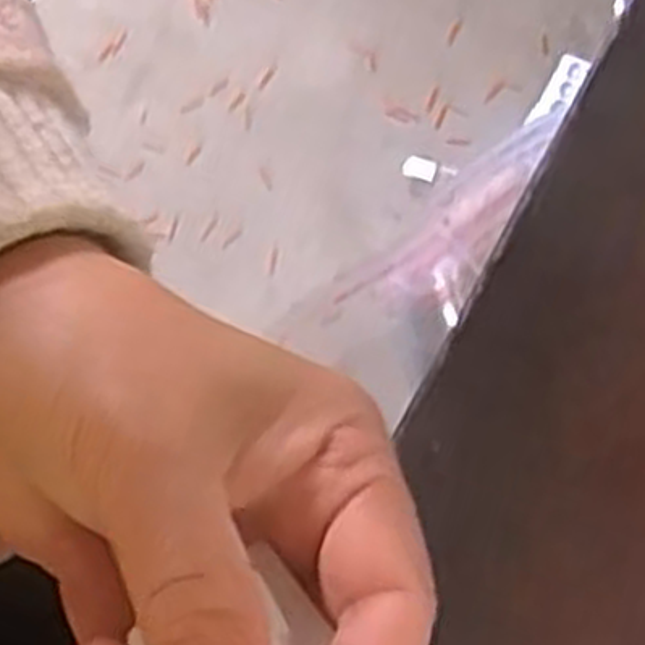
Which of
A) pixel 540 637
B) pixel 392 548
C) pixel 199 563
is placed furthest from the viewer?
pixel 540 637

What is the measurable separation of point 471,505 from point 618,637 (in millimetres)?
50

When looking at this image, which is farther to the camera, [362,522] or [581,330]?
[581,330]

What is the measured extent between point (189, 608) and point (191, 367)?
0.165ft

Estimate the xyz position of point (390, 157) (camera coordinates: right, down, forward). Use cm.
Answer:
(6.0, -14.6, 110.0)

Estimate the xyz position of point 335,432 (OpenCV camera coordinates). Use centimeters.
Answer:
(0.3, 2.2, 24.5)

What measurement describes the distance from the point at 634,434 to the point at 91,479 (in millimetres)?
166

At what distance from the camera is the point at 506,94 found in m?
1.127

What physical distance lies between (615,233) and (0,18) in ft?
0.565

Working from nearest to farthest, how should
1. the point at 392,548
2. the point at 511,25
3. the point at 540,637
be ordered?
the point at 392,548
the point at 540,637
the point at 511,25

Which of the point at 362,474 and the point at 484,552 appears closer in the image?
the point at 362,474

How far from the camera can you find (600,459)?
1.088 feet

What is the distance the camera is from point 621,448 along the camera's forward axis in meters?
0.333

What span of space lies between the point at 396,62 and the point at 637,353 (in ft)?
2.693

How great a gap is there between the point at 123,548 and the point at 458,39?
0.981 m

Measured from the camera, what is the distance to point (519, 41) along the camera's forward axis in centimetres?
113.9

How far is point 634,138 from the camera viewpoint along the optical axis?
13.81 inches

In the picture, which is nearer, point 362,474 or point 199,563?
point 199,563

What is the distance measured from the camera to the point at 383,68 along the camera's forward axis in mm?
1118

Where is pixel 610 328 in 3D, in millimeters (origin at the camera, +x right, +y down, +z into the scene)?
(78, 2, 339)

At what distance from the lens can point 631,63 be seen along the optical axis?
0.356 meters

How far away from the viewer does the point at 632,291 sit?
0.341 meters

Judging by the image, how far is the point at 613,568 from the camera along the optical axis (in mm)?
324
